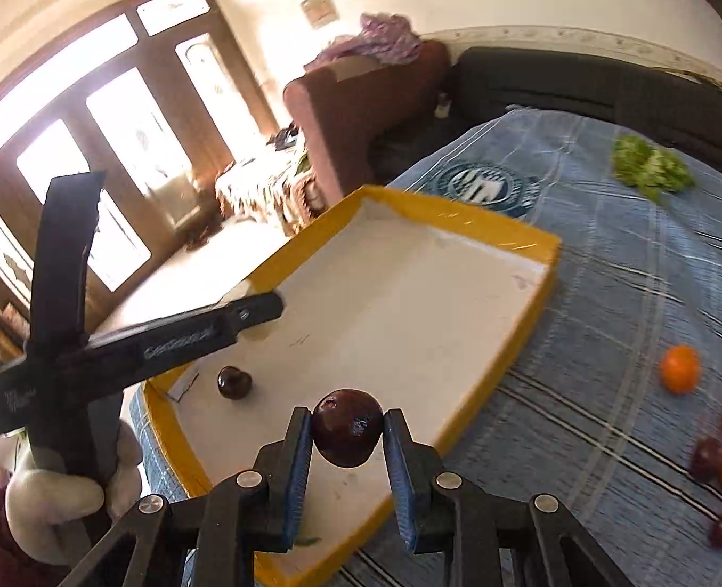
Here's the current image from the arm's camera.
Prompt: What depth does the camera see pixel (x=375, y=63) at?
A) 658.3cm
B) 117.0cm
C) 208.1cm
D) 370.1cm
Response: B

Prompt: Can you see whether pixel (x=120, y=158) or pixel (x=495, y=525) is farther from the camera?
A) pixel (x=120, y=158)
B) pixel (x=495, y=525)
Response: A

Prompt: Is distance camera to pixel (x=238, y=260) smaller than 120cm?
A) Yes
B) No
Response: B

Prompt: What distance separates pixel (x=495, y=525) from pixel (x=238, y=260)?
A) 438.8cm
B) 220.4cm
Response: B

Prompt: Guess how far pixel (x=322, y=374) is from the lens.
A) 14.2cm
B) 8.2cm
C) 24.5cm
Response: C

